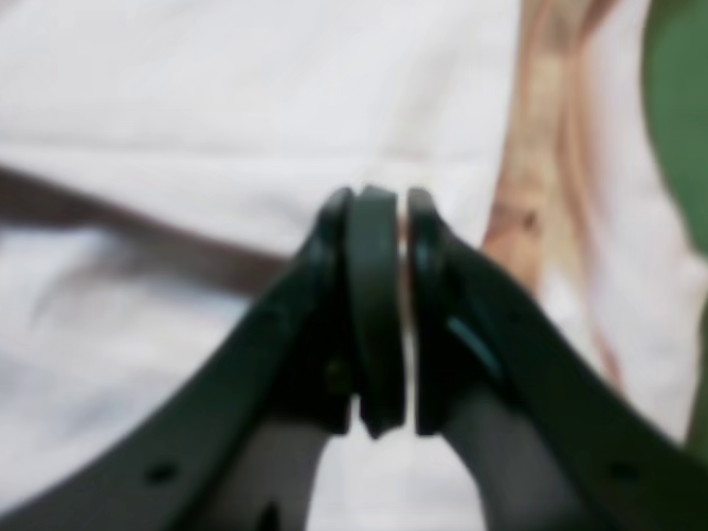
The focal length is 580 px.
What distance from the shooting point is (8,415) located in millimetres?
169

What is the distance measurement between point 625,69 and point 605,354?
0.096 meters

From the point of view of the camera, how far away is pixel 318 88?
18.1cm

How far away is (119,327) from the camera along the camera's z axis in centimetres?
17.3

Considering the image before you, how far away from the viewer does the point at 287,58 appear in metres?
0.185

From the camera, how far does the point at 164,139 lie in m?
0.180

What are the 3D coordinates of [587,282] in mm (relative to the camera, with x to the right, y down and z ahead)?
(73, 5, 175)

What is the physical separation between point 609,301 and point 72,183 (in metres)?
0.163

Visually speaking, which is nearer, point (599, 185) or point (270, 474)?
point (270, 474)

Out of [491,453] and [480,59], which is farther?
[480,59]

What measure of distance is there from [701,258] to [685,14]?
0.088 m

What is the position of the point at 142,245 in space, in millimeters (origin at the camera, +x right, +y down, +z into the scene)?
(-60, -6, 172)

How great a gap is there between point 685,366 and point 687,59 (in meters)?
0.106

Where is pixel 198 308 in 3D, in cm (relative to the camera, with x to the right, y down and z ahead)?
(-4.4, 1.2, 17.1)

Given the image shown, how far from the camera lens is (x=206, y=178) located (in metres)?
0.175

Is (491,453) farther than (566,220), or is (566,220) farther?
(566,220)

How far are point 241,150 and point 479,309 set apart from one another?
11.6 cm

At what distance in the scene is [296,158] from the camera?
6.92 inches

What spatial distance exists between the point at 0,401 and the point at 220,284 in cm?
6.9

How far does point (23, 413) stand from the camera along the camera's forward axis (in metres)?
0.169

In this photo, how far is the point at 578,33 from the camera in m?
0.189
